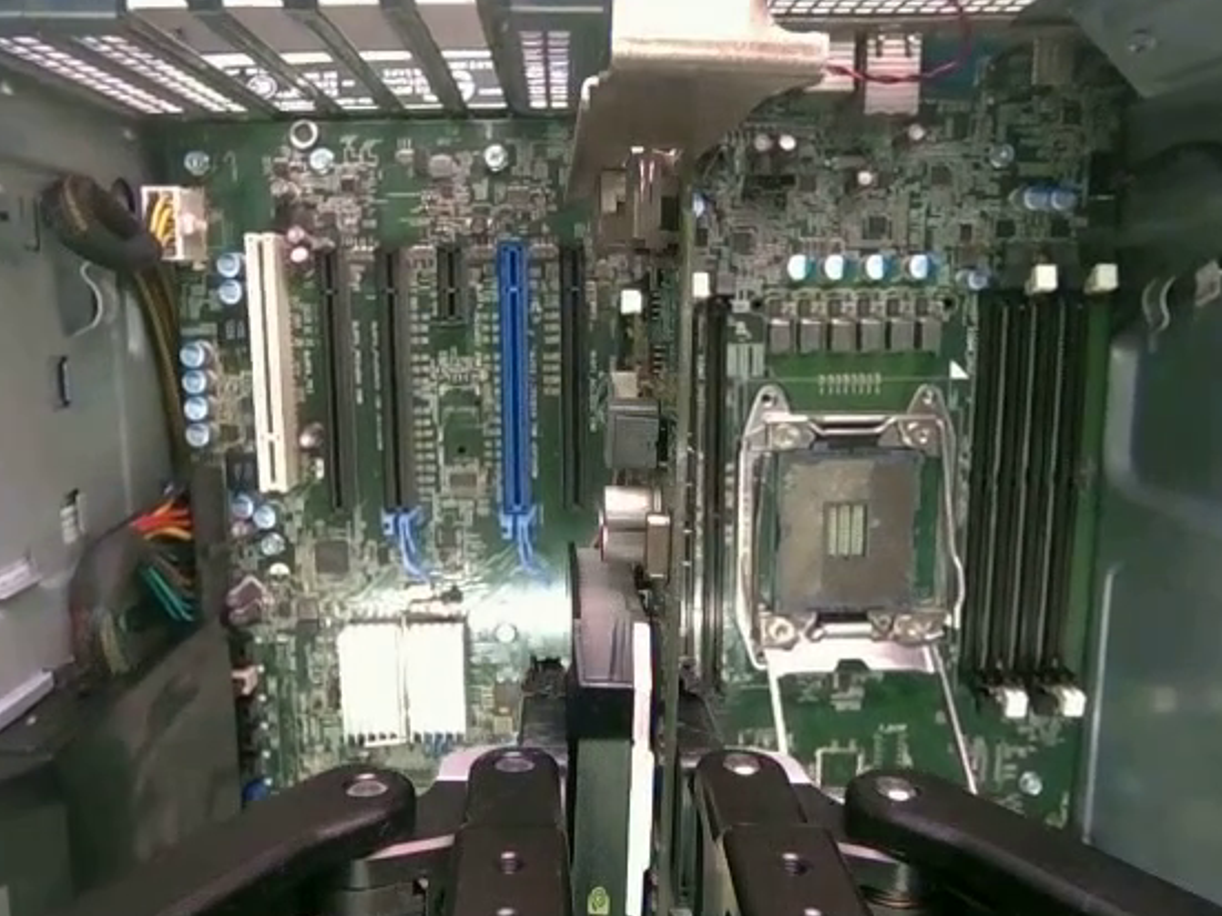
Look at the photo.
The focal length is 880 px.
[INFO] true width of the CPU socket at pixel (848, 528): 7.7 cm
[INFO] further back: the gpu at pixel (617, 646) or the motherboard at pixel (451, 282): the motherboard
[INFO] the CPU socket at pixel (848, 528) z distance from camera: 30.9 cm
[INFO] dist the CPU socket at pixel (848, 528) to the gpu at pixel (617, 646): 20.0 cm
